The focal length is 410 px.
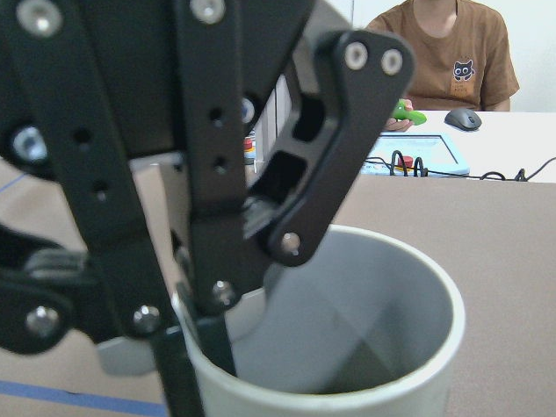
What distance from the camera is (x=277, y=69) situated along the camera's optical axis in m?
0.095

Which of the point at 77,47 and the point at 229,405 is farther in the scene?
the point at 229,405

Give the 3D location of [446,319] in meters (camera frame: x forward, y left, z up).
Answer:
(0.133, -0.055, -0.036)

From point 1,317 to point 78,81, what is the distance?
0.169ft

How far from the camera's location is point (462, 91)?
133.5 centimetres

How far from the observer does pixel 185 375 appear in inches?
4.31

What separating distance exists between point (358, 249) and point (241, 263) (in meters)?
0.071

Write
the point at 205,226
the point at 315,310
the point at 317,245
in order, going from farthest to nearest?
the point at 315,310
the point at 317,245
the point at 205,226

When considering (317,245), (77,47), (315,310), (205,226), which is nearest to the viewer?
(77,47)

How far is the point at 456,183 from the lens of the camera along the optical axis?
568 mm

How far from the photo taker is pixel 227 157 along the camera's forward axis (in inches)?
3.58

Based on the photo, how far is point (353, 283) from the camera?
170mm

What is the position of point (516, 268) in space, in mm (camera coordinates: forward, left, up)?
(407, -239, -60)

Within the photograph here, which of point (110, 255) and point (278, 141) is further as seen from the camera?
point (278, 141)

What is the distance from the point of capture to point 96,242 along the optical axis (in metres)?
0.085

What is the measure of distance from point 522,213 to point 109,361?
0.523m

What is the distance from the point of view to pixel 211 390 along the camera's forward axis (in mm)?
105

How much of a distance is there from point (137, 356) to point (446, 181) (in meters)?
0.553

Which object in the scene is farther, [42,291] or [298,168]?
[298,168]

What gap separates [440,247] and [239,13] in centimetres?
41.2

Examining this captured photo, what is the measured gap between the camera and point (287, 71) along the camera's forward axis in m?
0.117

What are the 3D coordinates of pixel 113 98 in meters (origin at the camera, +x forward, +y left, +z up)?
(0.080, 0.033, 0.022)

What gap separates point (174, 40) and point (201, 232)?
0.140 feet
